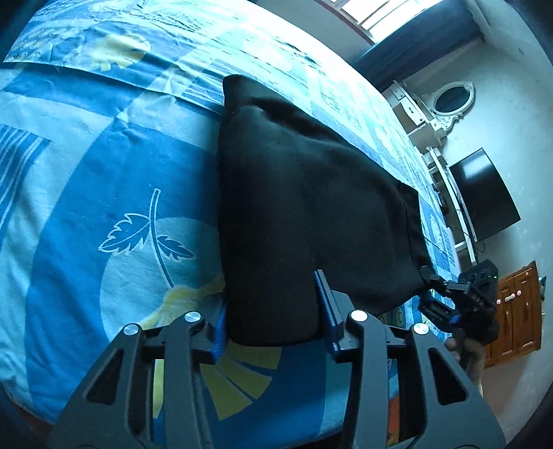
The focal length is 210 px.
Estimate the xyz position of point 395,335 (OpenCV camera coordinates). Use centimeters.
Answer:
(5.0, 4.7, 7.0)

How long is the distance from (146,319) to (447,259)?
833mm

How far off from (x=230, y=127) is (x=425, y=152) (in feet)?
8.84

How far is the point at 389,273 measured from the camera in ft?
0.58

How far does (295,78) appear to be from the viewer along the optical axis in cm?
36.9

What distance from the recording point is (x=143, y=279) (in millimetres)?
103

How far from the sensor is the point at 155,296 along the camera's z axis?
4.08 inches

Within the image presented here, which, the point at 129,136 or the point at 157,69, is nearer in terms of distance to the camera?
the point at 129,136

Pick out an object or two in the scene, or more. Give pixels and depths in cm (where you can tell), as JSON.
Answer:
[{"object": "dark TV", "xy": [484, 196]}, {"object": "black pants", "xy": [304, 207]}, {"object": "wooden cabinet", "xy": [518, 304]}, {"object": "blue patterned bed sheet", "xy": [103, 193], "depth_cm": 10.4}, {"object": "oval mirror", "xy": [449, 100]}]

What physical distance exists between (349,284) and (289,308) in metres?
0.07

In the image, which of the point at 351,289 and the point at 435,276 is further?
the point at 435,276

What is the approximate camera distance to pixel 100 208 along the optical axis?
0.10m

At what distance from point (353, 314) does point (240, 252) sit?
60mm

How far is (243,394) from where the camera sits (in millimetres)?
105

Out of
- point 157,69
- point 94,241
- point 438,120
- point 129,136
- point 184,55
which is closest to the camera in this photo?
point 94,241

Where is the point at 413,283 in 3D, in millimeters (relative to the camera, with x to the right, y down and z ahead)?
(153, 67, 194)

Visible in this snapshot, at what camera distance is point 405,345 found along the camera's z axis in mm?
61

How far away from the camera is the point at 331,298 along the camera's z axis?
0.09m
